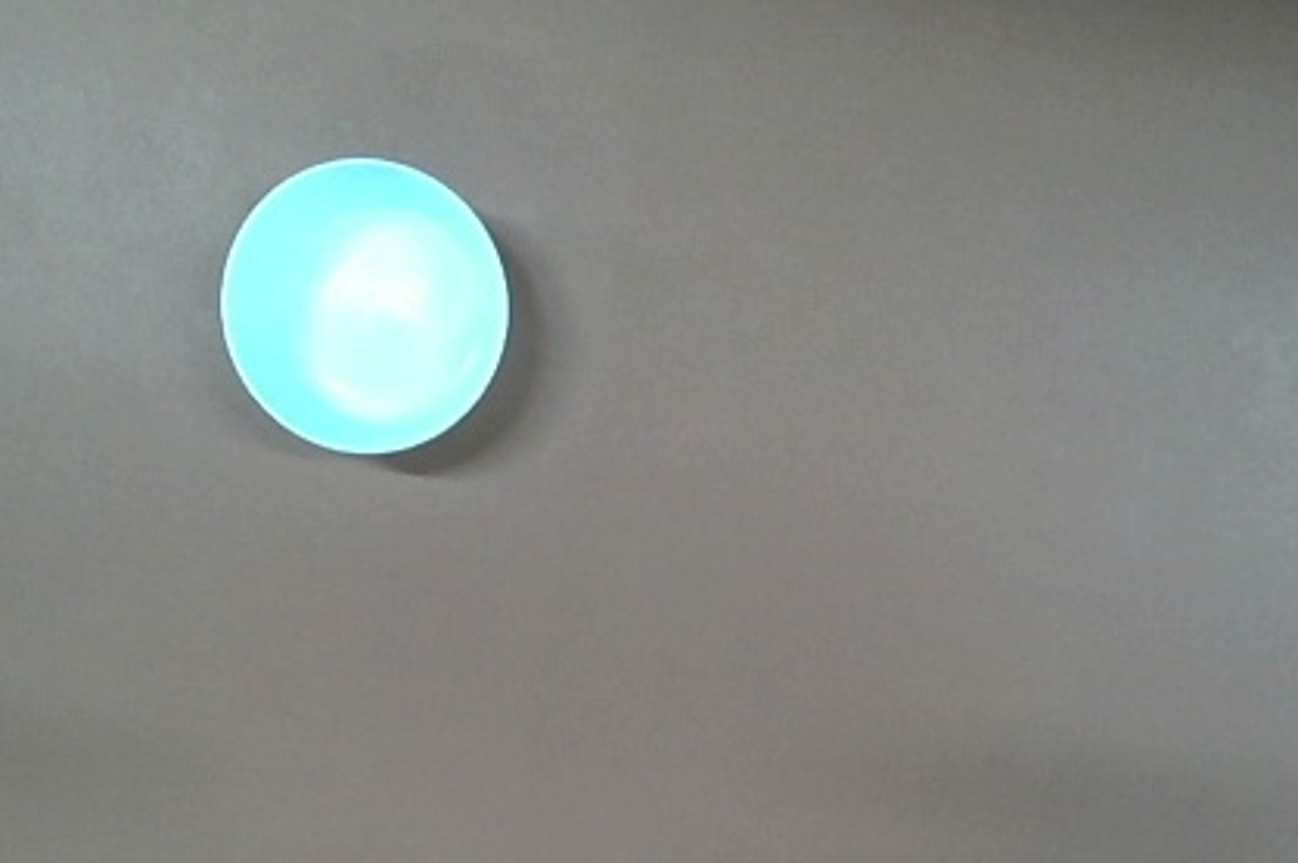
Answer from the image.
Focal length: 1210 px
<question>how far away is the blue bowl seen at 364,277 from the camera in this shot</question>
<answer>Close to 531 millimetres.</answer>
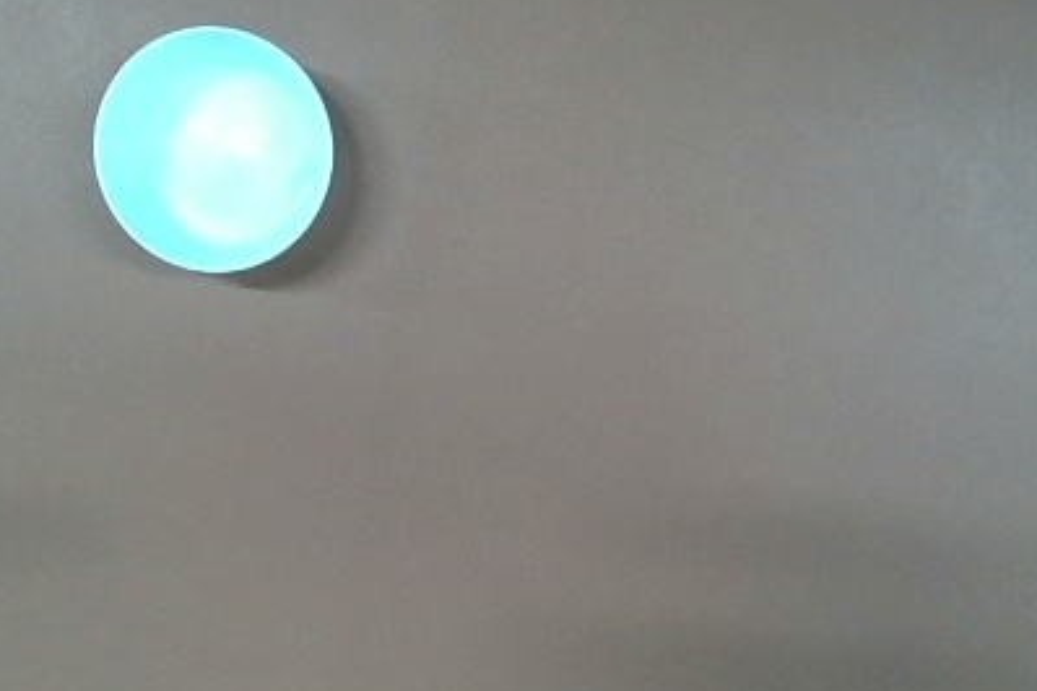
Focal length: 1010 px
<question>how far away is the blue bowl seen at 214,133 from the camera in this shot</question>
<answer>Close to 533 millimetres.</answer>
